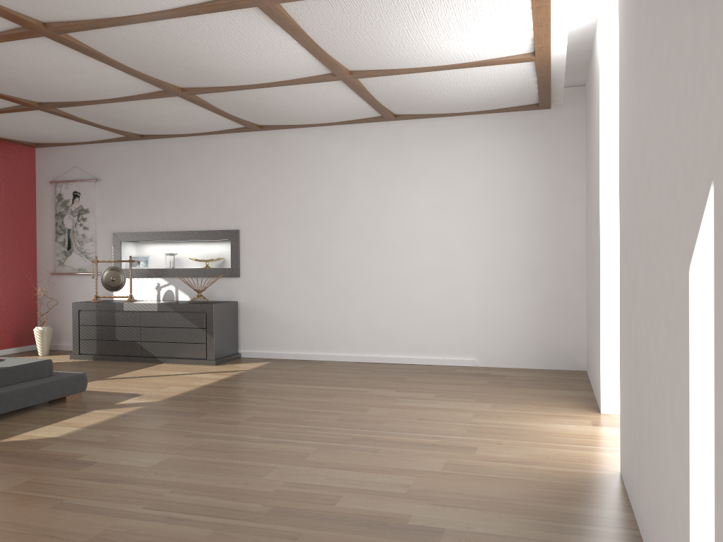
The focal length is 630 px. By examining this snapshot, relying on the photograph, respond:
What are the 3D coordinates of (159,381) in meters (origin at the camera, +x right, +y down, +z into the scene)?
(-1.73, 0.94, 5.34)

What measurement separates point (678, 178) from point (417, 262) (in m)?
4.59

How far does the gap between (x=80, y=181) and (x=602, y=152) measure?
5806 millimetres

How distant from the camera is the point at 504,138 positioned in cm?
590

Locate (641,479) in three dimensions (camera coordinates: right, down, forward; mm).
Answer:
(1001, 746, 2239)

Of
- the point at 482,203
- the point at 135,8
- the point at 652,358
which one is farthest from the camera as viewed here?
the point at 482,203

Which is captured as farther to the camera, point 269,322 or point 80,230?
point 80,230

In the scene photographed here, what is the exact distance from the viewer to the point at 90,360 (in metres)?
6.54

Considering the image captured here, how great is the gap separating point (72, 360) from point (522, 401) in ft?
15.3

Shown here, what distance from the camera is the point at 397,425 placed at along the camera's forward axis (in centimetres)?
381

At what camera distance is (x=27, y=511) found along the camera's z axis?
2.51m

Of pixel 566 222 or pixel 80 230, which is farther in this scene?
pixel 80 230

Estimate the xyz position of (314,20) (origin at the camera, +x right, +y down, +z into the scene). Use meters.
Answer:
(-0.27, -1.42, 3.55)

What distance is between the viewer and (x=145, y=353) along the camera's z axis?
21.0 ft

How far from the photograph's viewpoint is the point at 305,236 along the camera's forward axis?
649cm

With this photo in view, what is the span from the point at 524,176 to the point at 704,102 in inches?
183

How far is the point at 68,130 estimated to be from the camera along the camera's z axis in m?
6.19

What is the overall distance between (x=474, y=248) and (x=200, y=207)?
300 cm

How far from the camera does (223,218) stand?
22.2ft

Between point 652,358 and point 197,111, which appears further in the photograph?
point 197,111

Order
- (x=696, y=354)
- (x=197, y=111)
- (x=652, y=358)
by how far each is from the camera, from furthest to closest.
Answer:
(x=197, y=111) → (x=652, y=358) → (x=696, y=354)

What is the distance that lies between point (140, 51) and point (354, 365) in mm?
3410

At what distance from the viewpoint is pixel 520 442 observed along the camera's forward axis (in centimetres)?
343
